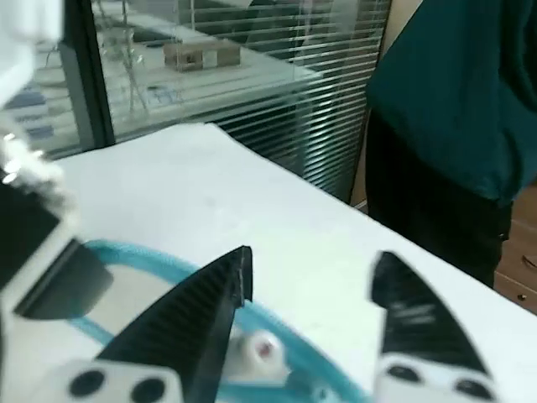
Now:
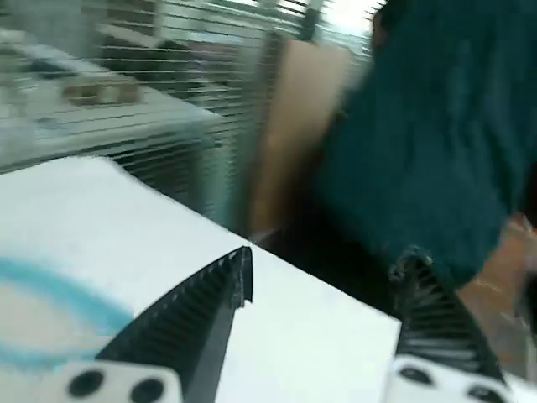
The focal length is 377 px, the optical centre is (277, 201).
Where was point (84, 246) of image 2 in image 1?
[200, 216]
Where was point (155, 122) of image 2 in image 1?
[255, 86]
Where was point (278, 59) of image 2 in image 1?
[385, 4]
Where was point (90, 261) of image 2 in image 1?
[207, 232]
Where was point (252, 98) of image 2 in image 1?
[354, 52]
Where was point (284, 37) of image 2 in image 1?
out of view
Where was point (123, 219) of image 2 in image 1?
[234, 189]
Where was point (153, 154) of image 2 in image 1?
[254, 118]
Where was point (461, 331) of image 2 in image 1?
on the gripper
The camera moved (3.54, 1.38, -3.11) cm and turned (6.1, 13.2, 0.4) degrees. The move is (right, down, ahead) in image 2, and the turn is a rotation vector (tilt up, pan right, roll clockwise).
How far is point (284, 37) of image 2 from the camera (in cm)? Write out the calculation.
Same point in image 1: out of view, so can't triangulate
Estimated depth ≈ 113.0 cm
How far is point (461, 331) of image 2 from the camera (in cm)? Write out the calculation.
Same point in image 1: it moves with the camera, so can't triangulate
Estimated depth ≈ 8.8 cm
